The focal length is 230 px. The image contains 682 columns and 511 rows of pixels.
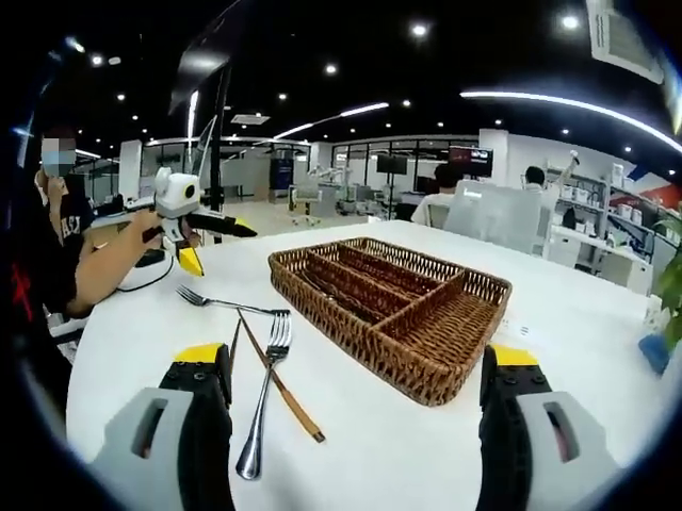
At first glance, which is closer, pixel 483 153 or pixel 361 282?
pixel 361 282

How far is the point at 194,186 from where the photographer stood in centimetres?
29.4

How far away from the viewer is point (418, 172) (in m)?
5.409

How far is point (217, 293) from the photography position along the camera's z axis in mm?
330

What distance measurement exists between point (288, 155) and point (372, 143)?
2.260m

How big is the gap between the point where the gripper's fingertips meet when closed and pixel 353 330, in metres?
0.100

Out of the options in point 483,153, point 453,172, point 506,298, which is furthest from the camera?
point 483,153

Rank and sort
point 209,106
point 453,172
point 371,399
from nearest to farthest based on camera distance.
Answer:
point 371,399 → point 453,172 → point 209,106

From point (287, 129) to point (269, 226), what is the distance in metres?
2.918

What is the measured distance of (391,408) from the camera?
164 millimetres

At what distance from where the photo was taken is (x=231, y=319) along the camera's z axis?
27.0cm

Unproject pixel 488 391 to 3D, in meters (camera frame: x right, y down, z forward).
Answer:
(0.057, 0.061, 0.069)

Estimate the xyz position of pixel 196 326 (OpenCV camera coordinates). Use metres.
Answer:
(-0.214, 0.108, 0.239)

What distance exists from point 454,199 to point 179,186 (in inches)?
42.40

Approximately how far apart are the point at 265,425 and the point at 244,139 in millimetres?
6434

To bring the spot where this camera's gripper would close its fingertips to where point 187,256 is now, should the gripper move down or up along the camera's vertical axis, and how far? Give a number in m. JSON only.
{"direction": "up", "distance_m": 0.044}

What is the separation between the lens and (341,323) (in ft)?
0.778

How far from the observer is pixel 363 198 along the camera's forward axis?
5.527m

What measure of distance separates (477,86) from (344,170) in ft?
12.048

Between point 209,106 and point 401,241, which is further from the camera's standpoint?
point 209,106

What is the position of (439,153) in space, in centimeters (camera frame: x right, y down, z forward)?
(228.5, -249.3, 533.8)

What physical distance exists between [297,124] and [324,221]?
2.894m

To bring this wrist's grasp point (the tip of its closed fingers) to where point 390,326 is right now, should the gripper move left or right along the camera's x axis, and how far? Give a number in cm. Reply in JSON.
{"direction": "right", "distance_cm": 2.8}

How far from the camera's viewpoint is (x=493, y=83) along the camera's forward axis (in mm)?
2382

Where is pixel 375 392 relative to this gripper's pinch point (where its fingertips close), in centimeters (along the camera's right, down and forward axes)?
(1.0, 8.4, 5.6)

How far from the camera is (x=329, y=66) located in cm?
280.5

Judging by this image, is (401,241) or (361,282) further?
(401,241)
